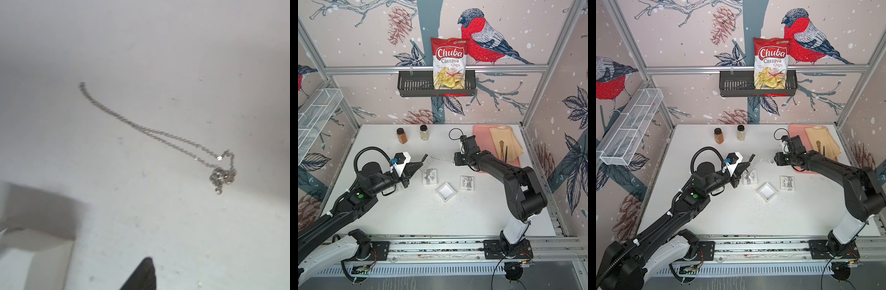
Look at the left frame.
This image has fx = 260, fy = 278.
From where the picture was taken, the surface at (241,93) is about 17.6 cm away.
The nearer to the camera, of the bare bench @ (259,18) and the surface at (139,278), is the surface at (139,278).
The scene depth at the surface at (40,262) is 20.0 cm.
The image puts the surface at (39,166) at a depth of 25.4 cm.
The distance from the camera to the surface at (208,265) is 17.5 cm.
